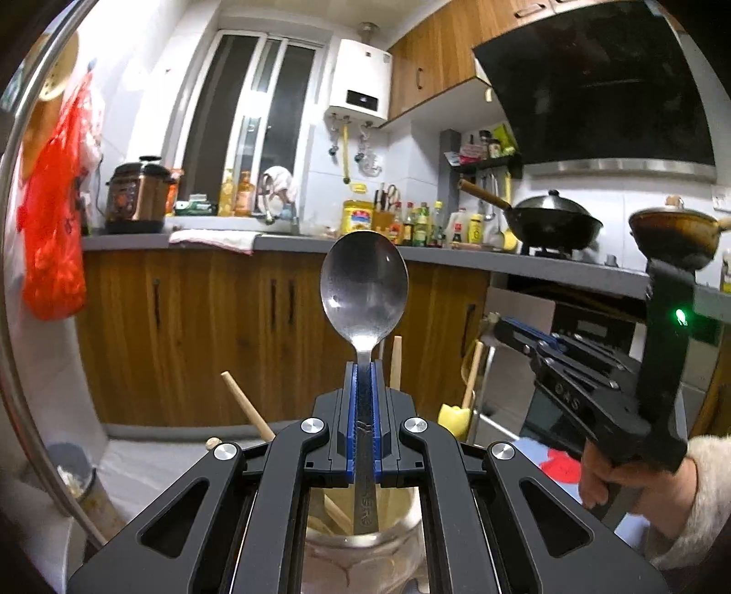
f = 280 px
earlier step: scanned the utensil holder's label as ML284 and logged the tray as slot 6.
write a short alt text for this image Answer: black gripper jaws hold a metal spoon above a utensil holder in a kitchen.
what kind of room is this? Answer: it's a home kitchen with wooden cabinets and a grey countertop.
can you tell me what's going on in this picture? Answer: a gripper is holding a metal spoon upright over a container of utensils in a kitchen, while a hand holds another black gripper device on the right.
What distance is the spot at <188, 380> from the camera at? Answer: It's 81.2 cm away.
Find which of the spot at <410, 101> and the point at <363, 292> lies farther from the camera. Answer: The spot at <410, 101>, it's more distant.
the spot at <481, 310> or the spot at <324, 377> nearer to camera Answer: Closer: the spot at <481, 310>
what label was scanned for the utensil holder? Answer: ML284
Now determine: the spot at <258, 304> or the spot at <385, 179>, which is farther from the camera? Answer: The spot at <385, 179> is the more distant one.
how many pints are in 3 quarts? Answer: 6 pints
